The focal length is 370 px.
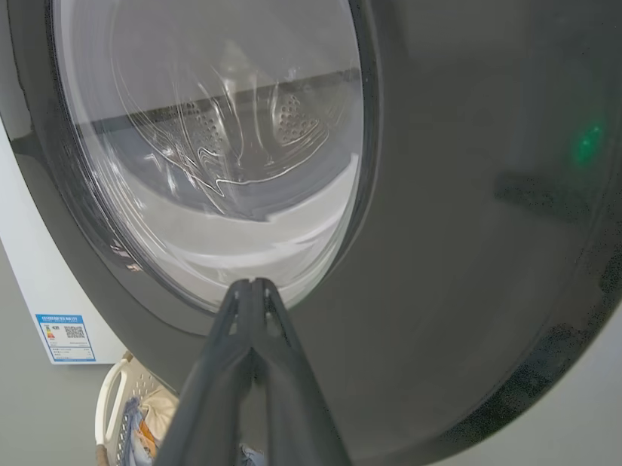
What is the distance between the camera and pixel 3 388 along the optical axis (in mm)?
494

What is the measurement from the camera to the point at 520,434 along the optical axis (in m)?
0.58

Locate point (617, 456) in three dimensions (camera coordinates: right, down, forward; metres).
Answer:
(0.446, 0.327, 0.578)

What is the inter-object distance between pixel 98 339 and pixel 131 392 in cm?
12.6

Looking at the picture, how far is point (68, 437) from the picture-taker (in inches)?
18.08

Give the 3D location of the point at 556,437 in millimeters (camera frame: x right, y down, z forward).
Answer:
(363, 305, 590)

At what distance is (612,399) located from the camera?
26.38 inches

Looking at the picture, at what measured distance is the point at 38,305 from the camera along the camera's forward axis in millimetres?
458

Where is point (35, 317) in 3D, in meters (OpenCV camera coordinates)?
(-0.381, 0.119, 0.468)

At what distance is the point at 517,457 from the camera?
553mm

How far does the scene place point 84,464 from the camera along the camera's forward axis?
43.7 centimetres

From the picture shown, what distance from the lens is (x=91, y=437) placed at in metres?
0.47

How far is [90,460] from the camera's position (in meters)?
0.44

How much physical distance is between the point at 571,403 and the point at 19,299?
3.239 ft
